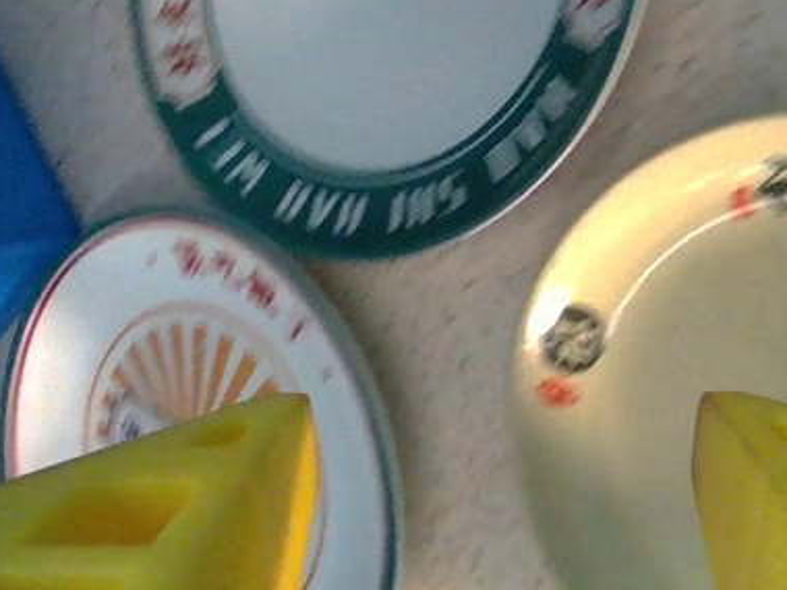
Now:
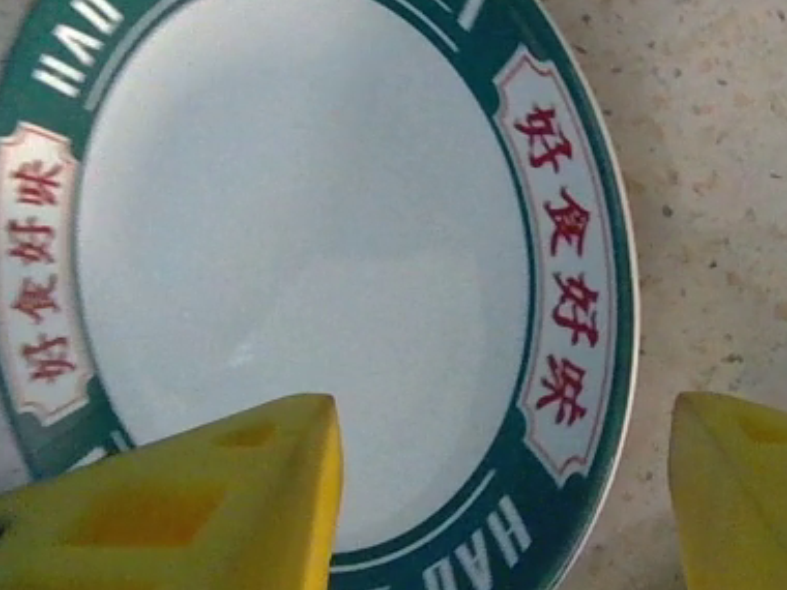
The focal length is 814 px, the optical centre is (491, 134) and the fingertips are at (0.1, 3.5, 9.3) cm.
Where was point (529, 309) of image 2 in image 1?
out of view
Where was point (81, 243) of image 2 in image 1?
out of view
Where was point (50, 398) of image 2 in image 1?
[183, 89]
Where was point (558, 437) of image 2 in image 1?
[592, 19]
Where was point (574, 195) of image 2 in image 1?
out of view
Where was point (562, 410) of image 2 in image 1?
[595, 1]
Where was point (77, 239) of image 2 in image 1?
out of view
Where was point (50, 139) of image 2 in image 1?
out of view
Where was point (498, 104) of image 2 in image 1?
out of view
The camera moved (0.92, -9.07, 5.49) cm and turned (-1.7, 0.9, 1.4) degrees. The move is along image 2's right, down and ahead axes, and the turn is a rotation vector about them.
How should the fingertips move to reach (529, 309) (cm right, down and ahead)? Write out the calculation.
Match in image 1: out of view, so can't triangulate
Estimated depth: about 15.9 cm
Right of the camera = (x - centre x) * depth / focal length = (529 - 491) * 15.9 / 814 = 0.7 cm
Down from the camera = (y - centre y) * depth / focal length = (309 - 134) * 15.9 / 814 = 3.4 cm
From the fingertips = (right, down, depth) - fingertips = (0.7, 3.4, 15.9) - (0.1, 3.5, 9.3) = (0.6, -0.1, 6.6) cm
Between the fingers? no
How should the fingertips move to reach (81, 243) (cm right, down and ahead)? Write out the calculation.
Match in image 1: out of view, so can't triangulate
Estimated depth: about 21.5 cm
Right of the camera = (x - centre x) * depth / focal length = (81 - 491) * 21.5 / 814 = -10.8 cm
Down from the camera = (y - centre y) * depth / focal length = (243 - 134) * 21.5 / 814 = 2.9 cm
From the fingertips = (right, down, depth) - fingertips = (-10.8, 2.9, 21.5) - (0.1, 3.5, 9.3) = (-10.9, -0.6, 12.2) cm
Between the fingers? no
